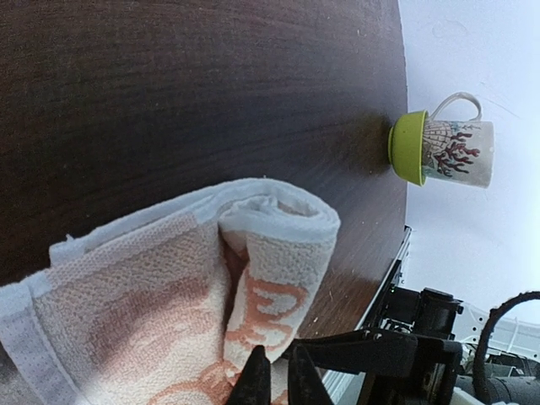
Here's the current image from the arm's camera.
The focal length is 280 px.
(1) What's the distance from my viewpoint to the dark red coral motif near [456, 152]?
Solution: Roughly 0.304 meters
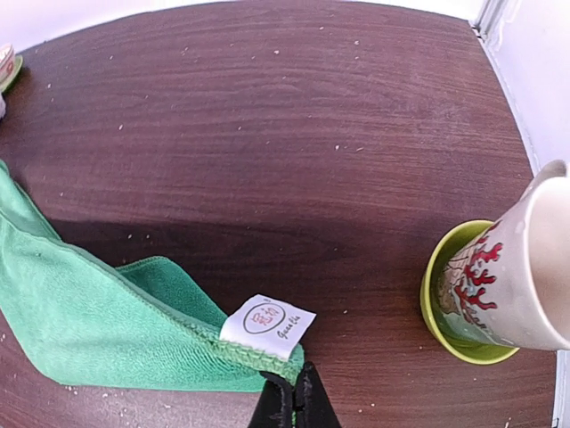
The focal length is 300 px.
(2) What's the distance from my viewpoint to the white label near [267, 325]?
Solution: Roughly 0.094 meters
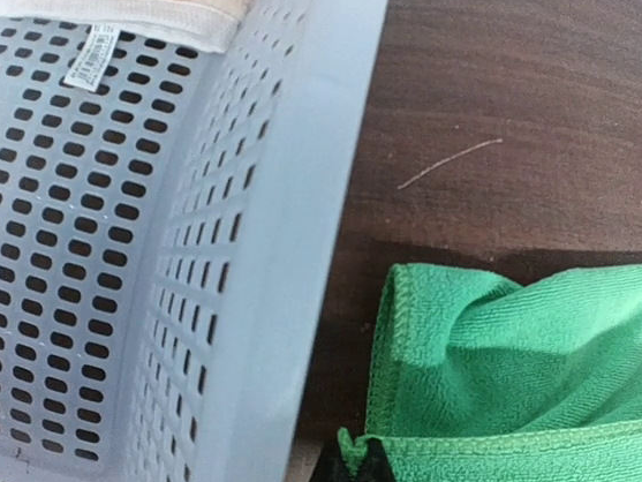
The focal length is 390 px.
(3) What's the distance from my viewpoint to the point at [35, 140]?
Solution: Roughly 0.137 meters
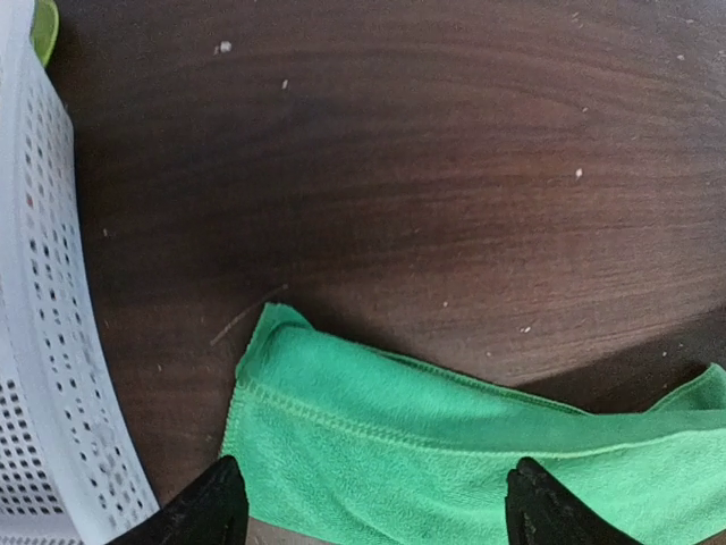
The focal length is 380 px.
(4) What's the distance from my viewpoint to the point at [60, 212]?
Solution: Roughly 0.160 meters
